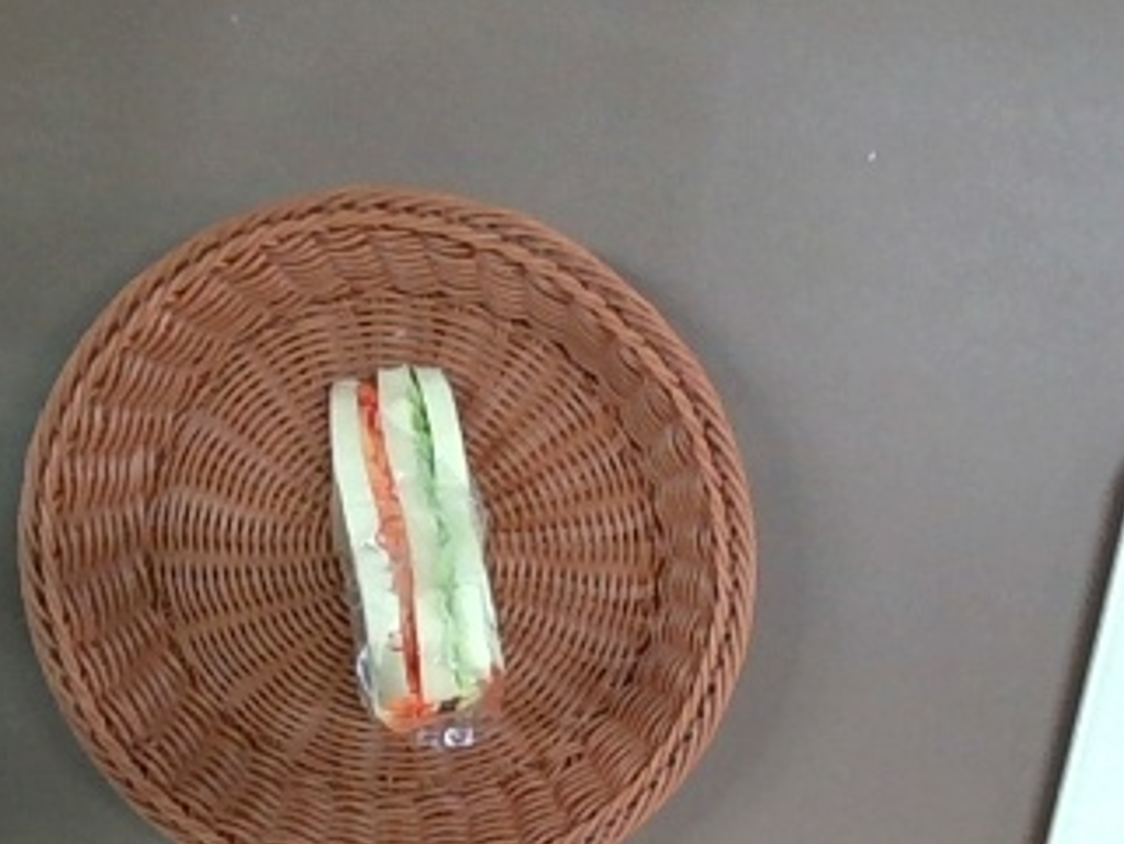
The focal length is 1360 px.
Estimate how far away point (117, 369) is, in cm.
52.9
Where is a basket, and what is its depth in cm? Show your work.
Pixel: (180, 670)
Edge pixels: (19, 553), (754, 553)
Size in pixels = 754 − 19 = 735 px
True size ≈ 29.1 cm
Depth = focal length × true size / size in pixels = 1360 × 29.1 / 735 = 53.8 cm
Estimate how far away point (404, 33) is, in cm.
55.2
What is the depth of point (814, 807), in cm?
62.2
